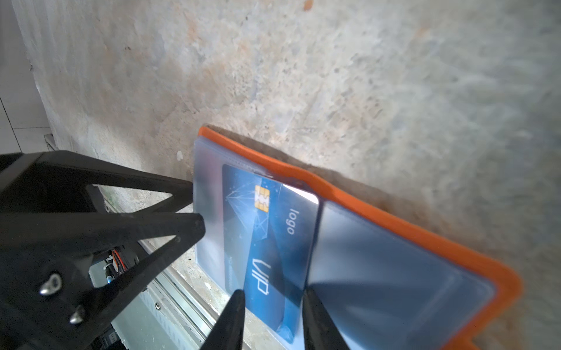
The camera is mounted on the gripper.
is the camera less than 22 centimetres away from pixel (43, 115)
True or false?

False.

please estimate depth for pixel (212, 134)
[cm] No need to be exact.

The camera is 11 centimetres from pixel (212, 134).

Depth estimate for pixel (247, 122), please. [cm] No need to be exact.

I'd estimate 10 centimetres.

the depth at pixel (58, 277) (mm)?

Approximately 82 millimetres.

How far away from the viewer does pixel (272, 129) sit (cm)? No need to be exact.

It's about 9 centimetres away.

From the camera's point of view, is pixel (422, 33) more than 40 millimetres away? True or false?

True.

